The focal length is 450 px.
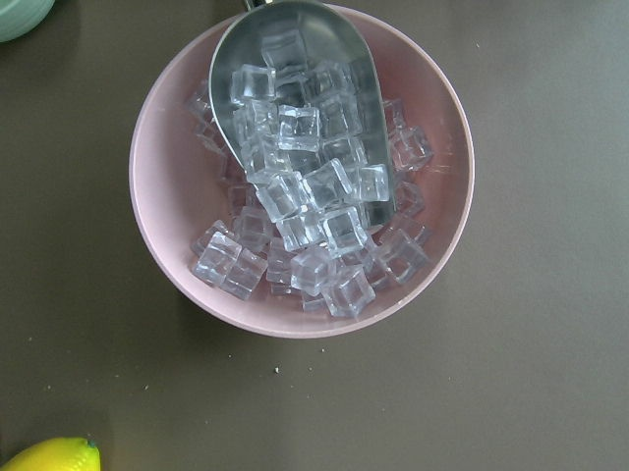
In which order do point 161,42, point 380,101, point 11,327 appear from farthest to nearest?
point 161,42
point 11,327
point 380,101

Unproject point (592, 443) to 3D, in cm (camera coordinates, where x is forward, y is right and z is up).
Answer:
(33.4, 20.5, -15.5)

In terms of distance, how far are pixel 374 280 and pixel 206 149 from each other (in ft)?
0.506

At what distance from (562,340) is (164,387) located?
0.994ft

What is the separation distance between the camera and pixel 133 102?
37.2 cm

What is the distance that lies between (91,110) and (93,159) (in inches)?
1.64

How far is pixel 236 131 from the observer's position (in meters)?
0.279

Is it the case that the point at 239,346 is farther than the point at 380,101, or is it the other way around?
the point at 239,346

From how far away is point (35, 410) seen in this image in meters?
0.341

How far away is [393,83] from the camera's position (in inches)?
12.08

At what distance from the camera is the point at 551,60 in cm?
37.3

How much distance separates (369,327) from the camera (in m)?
0.346

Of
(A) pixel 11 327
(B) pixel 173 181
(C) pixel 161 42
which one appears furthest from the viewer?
(C) pixel 161 42

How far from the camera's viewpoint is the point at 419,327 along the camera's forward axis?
1.136 ft

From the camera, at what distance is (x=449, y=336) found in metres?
0.345

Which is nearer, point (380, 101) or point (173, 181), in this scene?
point (380, 101)

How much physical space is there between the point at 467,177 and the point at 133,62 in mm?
286

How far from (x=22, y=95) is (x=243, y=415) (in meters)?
0.315

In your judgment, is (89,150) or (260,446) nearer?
(260,446)

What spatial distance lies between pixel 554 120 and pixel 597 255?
0.370 ft

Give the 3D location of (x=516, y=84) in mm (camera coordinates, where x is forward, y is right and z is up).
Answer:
(370, 164, 122)

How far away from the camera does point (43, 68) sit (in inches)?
14.81

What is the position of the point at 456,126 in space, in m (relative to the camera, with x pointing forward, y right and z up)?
(0.274, 0.085, 0.065)
